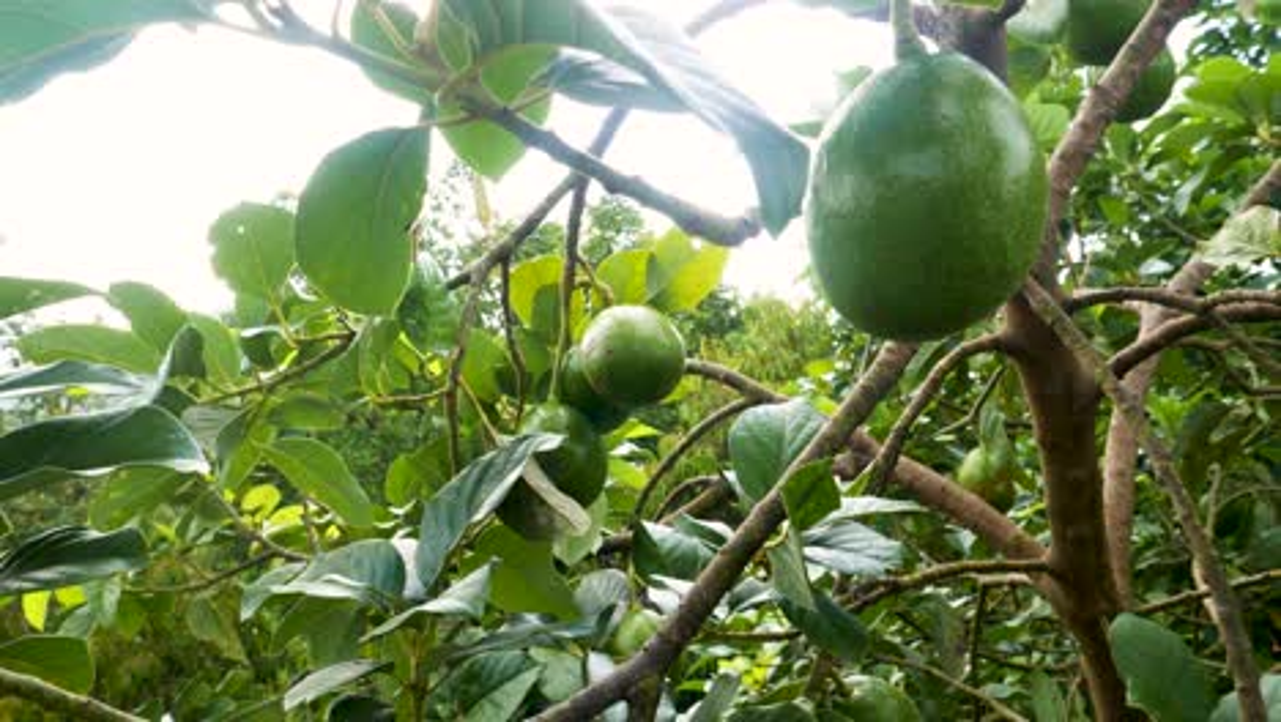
The straight-line distance between the cluster of avocados at x=595, y=408 and the green leaf at x=362, y=220 is 29.2 centimeters.
The green leaf at x=362, y=220 is roughly 6.3 centimeters across.
From one end to the other, the cluster of avocados at x=595, y=408 is roughly 17.0 centimeters.
The estimate for the length of the green leaf at x=362, y=220 is 10.1 centimeters.
The nearer to the camera, of the cluster of avocados at x=595, y=408 and the green leaf at x=362, y=220, is the green leaf.
